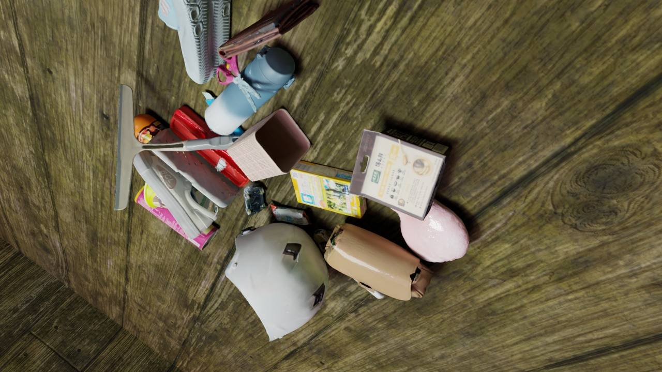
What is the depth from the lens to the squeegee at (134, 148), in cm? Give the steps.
Edges: (122, 84), (122, 210)
Physical size across the view ≈ 24.1 cm
Apparent size = 210 − 84 = 126 px
Focal length ≈ 470 px
Distance from the camera = focal length × physical size / apparent size = 470 × 24.1 / 126 = 89.9 cm
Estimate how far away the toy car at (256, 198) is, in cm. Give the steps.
Edges: (254, 182), (254, 214)
Physical size across the view ≈ 6.9 cm
Apparent size = 214 − 182 = 32 px
Distance from the camera = focal length × physical size / apparent size = 470 × 6.9 / 32 = 101.3 cm
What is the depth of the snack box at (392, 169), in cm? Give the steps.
Edges: (356, 158), (437, 184)
Physical size across the view ≈ 13.1 cm
Apparent size = √((437 − 356)² + (184 − 158)²) = 85 px
Distance from the camera = focal length × physical size / apparent size = 470 × 13.1 / 85 = 72.4 cm
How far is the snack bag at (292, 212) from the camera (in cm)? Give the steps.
Edges: (271, 210), (310, 220)
Physical size across the view ≈ 8.4 cm
Apparent size = √((310 − 271)² + (220 − 210)²) = 40 px
Distance from the camera = focal length × physical size / apparent size = 470 × 8.4 / 40 = 98.7 cm
